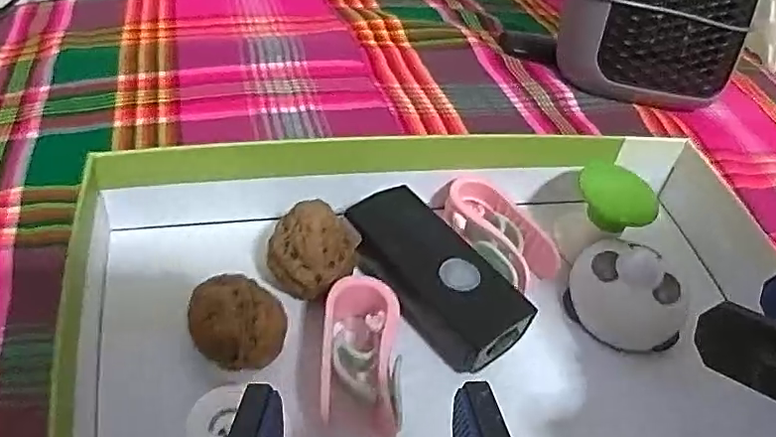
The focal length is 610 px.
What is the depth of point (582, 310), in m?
0.199
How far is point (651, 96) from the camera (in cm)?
30.5
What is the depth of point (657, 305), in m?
0.190
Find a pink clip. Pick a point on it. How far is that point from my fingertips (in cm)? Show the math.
Where the fingertips would meet: at (365, 404), depth ≈ 13.1 cm
Pink clip: at (363, 307), depth ≈ 18.1 cm
Ahead = object depth - fingertip depth = 18.1 - 13.1 = 5.0 cm
Right of the fingertips ≈ -0.1 cm
Down from the fingertips ≈ -1.6 cm
Distance = √(ahead² + right² + down²) = √(5.0² + (-0.1)² + (-1.6)²) = 5.3 cm
